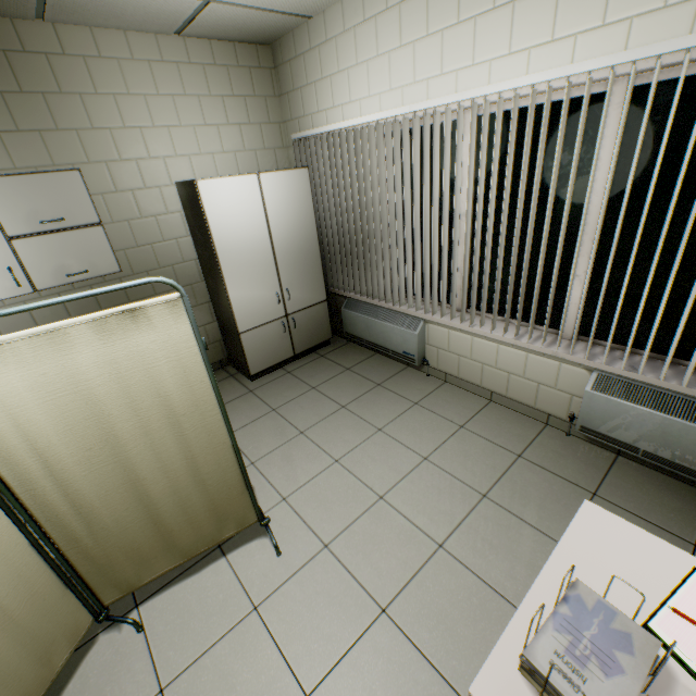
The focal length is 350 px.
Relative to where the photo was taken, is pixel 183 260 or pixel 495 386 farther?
pixel 183 260

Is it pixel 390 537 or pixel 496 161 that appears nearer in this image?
pixel 390 537

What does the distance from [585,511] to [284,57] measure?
458cm

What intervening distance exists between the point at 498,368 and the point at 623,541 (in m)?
2.01

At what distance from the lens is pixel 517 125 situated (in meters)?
2.44

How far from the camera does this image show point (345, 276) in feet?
13.5

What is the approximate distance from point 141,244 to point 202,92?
63.3 inches

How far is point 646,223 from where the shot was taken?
2.12m

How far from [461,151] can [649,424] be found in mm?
2262

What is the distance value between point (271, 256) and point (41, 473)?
2.72 metres

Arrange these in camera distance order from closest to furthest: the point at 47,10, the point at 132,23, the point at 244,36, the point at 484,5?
the point at 484,5 → the point at 47,10 → the point at 132,23 → the point at 244,36

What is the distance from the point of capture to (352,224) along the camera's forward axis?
3.73 metres

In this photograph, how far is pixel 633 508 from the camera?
220 centimetres

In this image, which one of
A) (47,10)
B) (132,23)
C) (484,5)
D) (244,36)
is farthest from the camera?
(244,36)

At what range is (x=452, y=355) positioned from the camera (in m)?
3.44

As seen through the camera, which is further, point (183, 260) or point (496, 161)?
point (183, 260)

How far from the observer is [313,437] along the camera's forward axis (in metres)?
3.09

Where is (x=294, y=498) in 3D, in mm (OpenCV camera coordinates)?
(-393, 1101, 2543)

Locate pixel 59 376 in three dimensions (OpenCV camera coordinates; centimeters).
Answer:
(-116, 12, 140)

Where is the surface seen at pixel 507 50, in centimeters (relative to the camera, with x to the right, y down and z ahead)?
(99, -185, 217)

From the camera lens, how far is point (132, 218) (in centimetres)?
335

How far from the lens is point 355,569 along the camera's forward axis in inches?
80.9

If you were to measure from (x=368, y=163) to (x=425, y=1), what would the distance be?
1.14 metres
